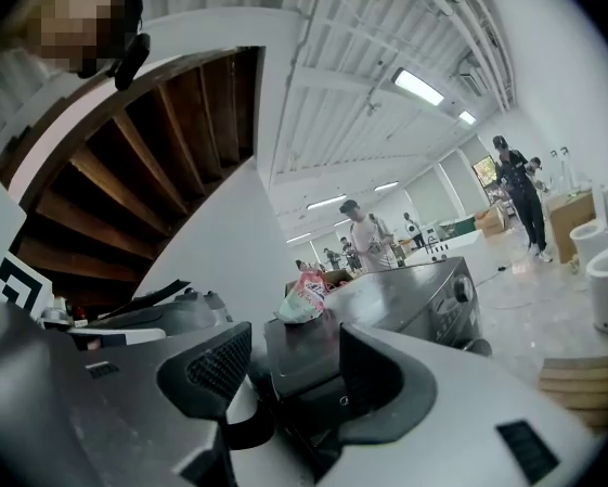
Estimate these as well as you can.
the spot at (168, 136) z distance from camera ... 0.78 metres
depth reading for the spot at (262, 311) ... 1.66 metres
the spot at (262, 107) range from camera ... 1.19 metres
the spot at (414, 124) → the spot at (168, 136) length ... 4.04 metres
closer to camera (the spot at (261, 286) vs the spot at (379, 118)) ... The spot at (261, 286)
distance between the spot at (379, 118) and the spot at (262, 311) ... 3.31 metres
